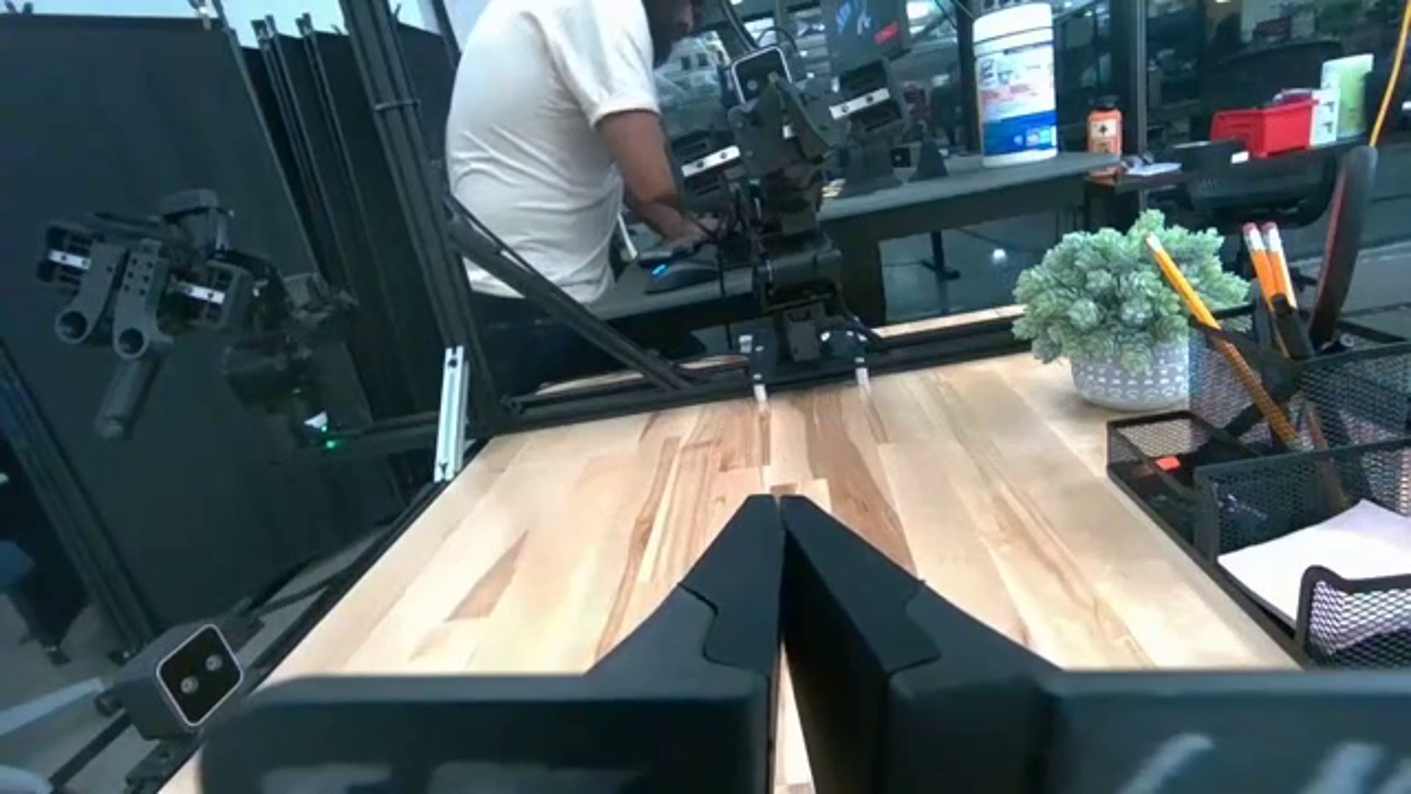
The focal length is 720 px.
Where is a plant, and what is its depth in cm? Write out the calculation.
Position in the image: (1105, 309)
Endpoints: (1078, 232), (1162, 343)
Span in the image = √((1162 − 1078)² + (343 − 232)²) = 139 px
Actual span ≈ 10.2 cm
Distance = focal length × actual span ÷ span in the image = 720 × 10.2 ÷ 139 = 52.8 cm
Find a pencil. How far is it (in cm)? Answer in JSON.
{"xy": [1178, 283], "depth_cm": 46.0}
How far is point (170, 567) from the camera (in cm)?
193.3
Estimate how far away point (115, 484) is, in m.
1.825
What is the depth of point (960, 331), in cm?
77.4
